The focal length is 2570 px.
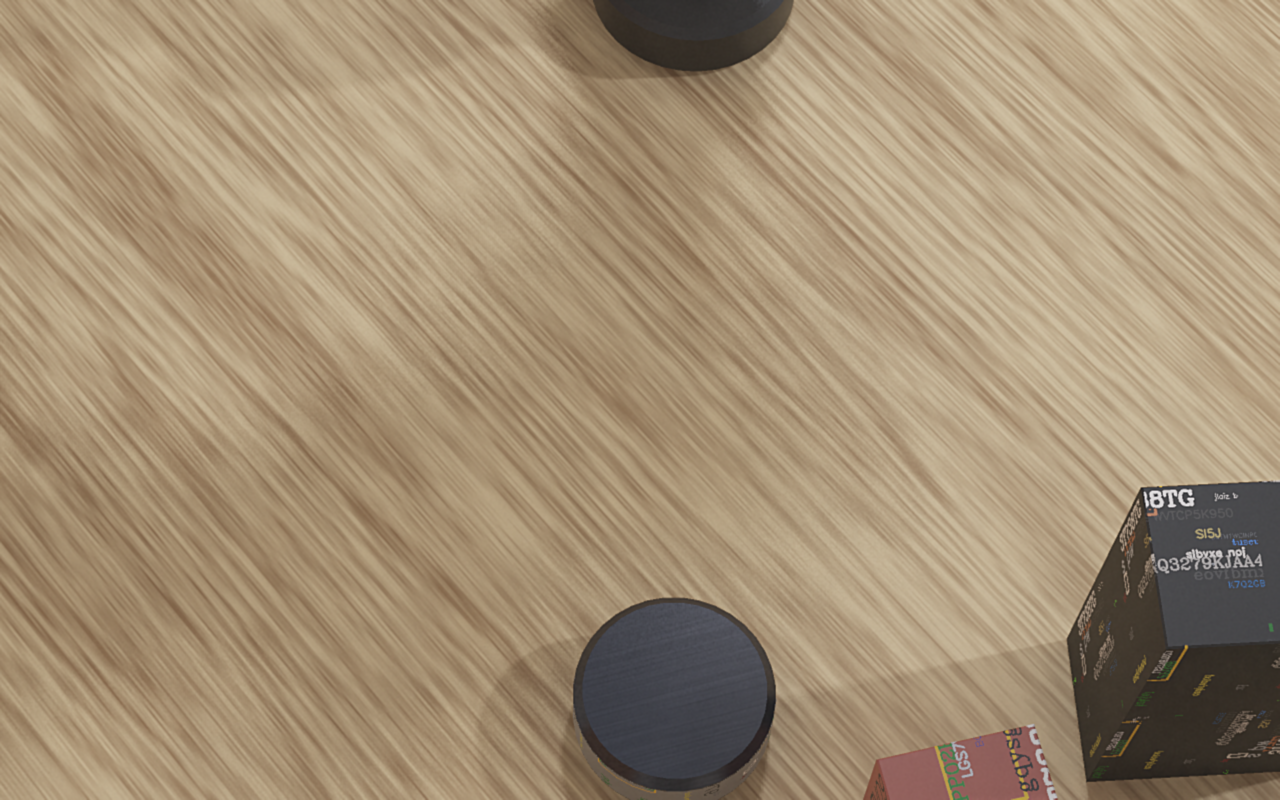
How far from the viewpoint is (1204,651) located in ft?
3.094

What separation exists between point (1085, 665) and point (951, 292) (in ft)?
0.655

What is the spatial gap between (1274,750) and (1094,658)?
8.4 centimetres

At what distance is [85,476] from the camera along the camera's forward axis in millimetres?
1142

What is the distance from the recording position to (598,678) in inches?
42.11

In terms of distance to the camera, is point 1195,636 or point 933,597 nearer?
point 1195,636

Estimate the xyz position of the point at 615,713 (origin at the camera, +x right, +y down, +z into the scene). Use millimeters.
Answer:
(-10, 130, 1063)

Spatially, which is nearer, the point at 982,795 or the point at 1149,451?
the point at 982,795

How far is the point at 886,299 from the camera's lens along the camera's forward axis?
1187 millimetres

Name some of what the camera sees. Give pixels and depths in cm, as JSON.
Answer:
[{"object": "can", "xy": [673, 701], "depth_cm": 106.6}]

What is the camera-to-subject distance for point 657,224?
1.202 m

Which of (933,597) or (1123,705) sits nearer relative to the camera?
(1123,705)

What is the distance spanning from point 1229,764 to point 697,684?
0.226 meters

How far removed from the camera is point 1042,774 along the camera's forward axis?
1023 mm

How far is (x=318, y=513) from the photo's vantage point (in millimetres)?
1137

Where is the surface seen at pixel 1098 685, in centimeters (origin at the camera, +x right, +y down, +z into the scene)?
(18.9, 11.7, 105.6)

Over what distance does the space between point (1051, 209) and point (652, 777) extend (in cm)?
34.6

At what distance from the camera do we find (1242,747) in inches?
41.61
